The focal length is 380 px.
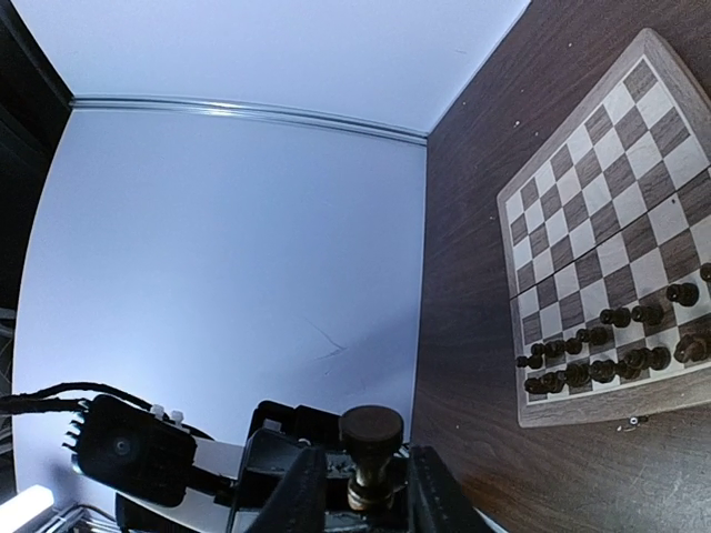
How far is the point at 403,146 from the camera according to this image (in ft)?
2.96

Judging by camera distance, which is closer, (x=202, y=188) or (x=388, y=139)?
(x=202, y=188)

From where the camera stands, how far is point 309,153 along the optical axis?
2.782ft

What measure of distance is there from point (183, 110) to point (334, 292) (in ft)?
1.90

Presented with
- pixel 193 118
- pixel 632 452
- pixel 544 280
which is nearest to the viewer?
pixel 632 452

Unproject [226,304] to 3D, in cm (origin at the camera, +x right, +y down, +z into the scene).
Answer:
(-27.8, 8.5, 74.0)

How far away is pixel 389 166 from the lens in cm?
88.1

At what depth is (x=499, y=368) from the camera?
0.45m

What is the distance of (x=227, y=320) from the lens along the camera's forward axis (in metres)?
0.73

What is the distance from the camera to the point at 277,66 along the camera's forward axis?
68.7cm

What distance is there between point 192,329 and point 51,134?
2781 millimetres

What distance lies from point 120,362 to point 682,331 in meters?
0.88

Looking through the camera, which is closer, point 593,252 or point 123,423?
point 123,423

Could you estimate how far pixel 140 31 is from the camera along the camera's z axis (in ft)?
1.84

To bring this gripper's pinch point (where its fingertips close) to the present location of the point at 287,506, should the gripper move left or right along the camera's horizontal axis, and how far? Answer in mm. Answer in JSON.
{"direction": "left", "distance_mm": 17}

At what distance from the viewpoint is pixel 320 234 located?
2.656 ft

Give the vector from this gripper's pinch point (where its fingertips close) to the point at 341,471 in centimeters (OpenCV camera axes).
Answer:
(-0.8, 0.9, 1.2)

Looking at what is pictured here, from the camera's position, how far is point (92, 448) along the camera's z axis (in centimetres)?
10.8

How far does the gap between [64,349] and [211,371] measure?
35.6 cm

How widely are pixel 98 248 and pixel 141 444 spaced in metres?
0.77

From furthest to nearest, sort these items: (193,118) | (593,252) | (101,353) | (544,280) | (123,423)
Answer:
(193,118) → (101,353) → (544,280) → (593,252) → (123,423)

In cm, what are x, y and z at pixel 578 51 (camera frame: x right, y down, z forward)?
(24.7, -24.2, 33.3)

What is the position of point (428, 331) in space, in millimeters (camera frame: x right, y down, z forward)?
(128, 129, 705)

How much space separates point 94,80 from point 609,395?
3.642 ft

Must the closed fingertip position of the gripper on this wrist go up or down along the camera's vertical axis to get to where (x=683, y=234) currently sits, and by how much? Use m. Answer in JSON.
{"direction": "up", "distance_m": 0.074}

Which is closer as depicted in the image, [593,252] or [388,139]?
[593,252]

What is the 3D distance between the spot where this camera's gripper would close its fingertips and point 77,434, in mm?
113
